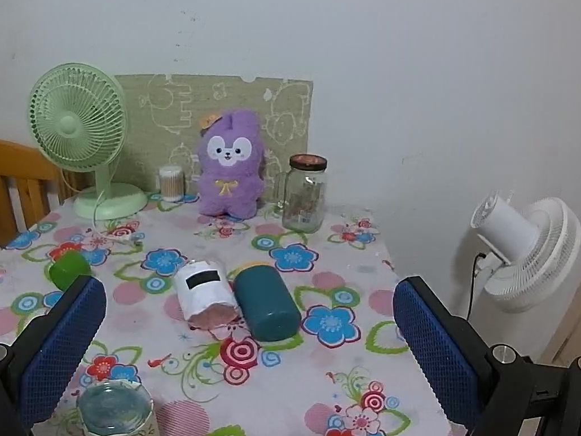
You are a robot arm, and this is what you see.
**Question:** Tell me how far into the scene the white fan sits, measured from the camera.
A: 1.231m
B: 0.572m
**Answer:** B

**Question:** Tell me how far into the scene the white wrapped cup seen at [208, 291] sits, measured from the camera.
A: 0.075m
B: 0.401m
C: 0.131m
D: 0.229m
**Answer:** B

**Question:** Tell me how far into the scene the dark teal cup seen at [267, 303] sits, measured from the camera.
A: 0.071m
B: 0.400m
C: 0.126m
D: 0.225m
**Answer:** B

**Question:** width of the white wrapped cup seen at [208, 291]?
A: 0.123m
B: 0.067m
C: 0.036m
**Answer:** B

